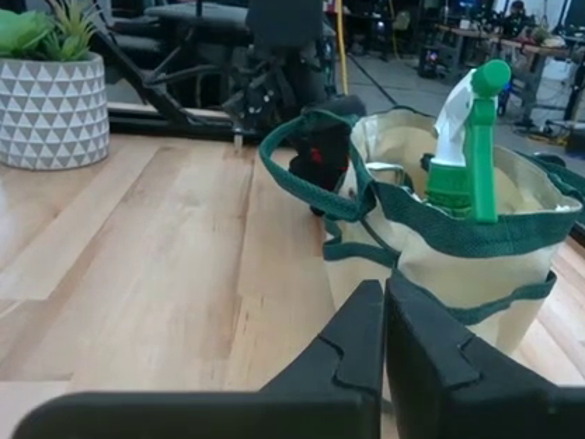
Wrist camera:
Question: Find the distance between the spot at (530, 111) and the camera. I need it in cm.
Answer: About 471.4cm.

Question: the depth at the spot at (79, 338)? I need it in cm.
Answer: About 32.6cm.

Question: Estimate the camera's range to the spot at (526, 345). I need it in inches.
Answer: About 13.5in.

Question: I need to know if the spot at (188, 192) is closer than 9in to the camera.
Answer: No.

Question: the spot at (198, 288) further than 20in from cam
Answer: No.

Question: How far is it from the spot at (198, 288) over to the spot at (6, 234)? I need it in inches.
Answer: About 7.7in.

